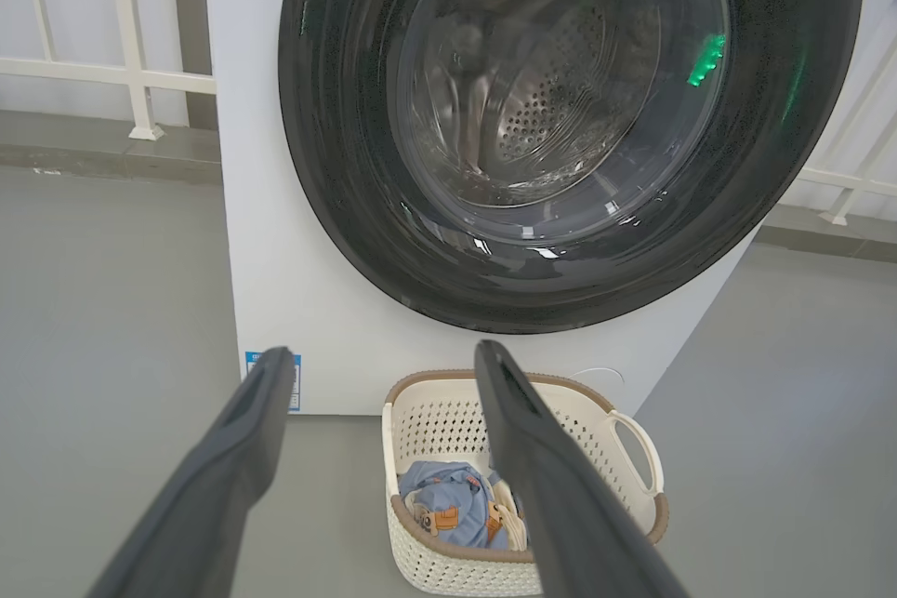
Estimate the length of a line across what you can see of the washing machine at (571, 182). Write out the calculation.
Actual span ≈ 52.4 cm
Opposite edges: (224, 182), (789, 182)
Span in the image = 789 − 224 = 565 px
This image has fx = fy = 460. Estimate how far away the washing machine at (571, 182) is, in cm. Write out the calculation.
Depth = focal length × actual span ÷ span in the image = 460 × 52.4 ÷ 565 = 42.7 cm
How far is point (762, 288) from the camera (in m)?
1.16
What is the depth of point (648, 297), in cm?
48.8
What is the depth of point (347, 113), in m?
0.38
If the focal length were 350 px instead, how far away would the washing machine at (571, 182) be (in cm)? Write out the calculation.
Depth = focal length × actual span ÷ span in the image = 350 × 52.4 ÷ 565 = 32.5 cm
